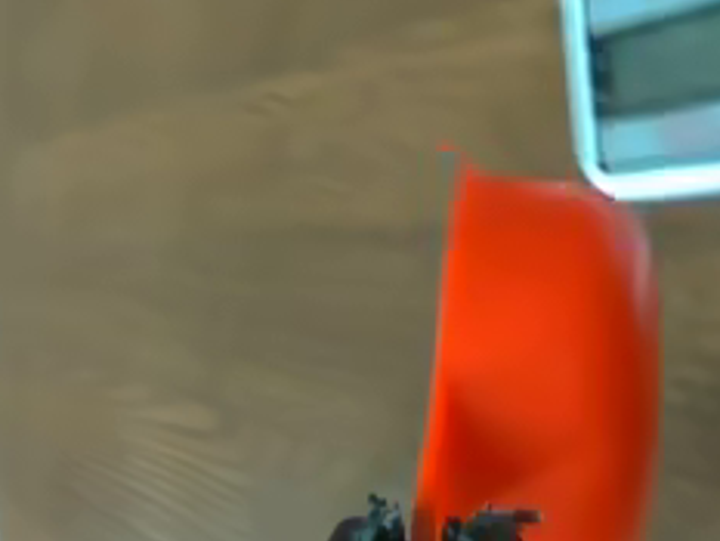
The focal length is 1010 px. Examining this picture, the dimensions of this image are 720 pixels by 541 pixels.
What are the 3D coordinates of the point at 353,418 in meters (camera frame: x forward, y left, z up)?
(0.403, 0.001, -0.058)

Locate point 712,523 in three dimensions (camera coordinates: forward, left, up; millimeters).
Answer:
(255, -91, -65)

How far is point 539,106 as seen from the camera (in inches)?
12.42

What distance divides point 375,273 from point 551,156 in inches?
4.20

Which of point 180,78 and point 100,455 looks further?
point 100,455

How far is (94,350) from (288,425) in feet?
0.899

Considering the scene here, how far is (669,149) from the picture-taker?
24.9 cm

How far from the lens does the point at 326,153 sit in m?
0.431

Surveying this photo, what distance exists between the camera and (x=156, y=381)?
588mm

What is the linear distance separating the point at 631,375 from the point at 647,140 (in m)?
0.140

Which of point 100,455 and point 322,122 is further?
point 100,455

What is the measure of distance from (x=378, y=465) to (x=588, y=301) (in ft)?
0.877

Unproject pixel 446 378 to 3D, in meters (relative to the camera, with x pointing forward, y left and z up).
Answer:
(0.127, -0.011, -0.013)

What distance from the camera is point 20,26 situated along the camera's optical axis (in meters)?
0.906

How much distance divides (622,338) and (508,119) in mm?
207

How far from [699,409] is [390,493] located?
151 millimetres

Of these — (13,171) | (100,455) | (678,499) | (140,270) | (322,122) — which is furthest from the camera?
(13,171)

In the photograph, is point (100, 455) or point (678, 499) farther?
point (100, 455)

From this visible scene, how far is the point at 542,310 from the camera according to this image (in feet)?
0.426

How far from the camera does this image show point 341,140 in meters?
0.421

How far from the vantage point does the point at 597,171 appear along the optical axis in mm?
271

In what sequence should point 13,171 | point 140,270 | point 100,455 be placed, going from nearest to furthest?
point 140,270
point 100,455
point 13,171

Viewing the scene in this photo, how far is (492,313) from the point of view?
0.129m
